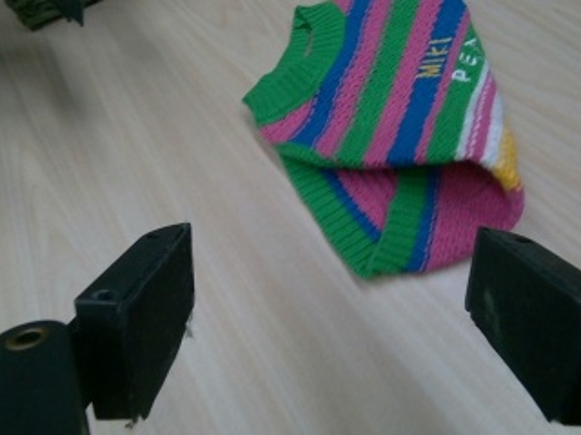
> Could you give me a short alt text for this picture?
A colorful knitted garment lies folded on a pale wooden surface in front of a black gripper.
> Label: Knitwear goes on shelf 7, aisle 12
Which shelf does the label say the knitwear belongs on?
Shelf 7
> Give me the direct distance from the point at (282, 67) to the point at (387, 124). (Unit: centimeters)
8.6
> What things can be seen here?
Knitted garment, black gripper jaws, pale wood-look surface, dark green item at the corner
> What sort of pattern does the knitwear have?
It has bold stripes in colors such as pink, green and blue, with some lettering on it.
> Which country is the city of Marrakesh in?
Morocco
